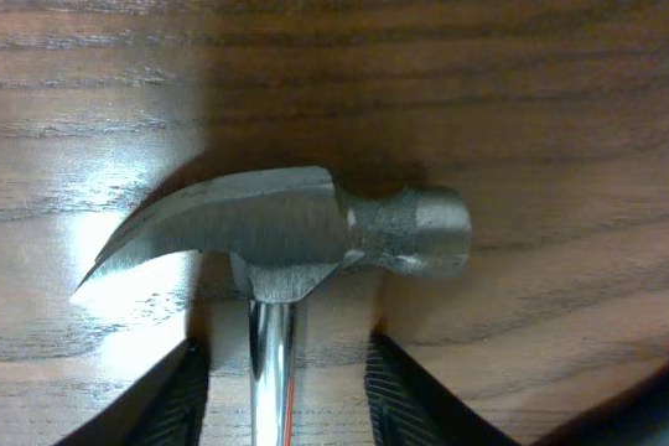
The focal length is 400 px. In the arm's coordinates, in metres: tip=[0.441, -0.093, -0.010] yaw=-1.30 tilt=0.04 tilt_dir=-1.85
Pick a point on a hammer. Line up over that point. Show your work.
Hammer: at (296, 229)
Going straight down, the gripper lands at: (279, 368)
Gap right in the picture ≈ 0.002 m
Gap up in the picture ≈ 0.044 m
Picture right, in the arm's axes = (cos(yaw), sin(yaw)) = (cos(-1.30), sin(-1.30)) = (0.267, -0.964)
Picture up, in the arm's axes = (-sin(yaw), cos(yaw)) = (0.964, 0.267)
Move = gap right × picture right + gap up × picture up = 0.002 × (0.267, -0.964) + 0.044 × (0.964, 0.267) = (0.043, 0.010) m
Target = tip + move = (0.441, -0.093) + (0.043, 0.010) = (0.484, -0.083) m
Distance to move = √(0.043² + 0.010²) = 0.044 m
Lined up before moving (within 0.02 m)? 0.044 ≥ 0.02, so no
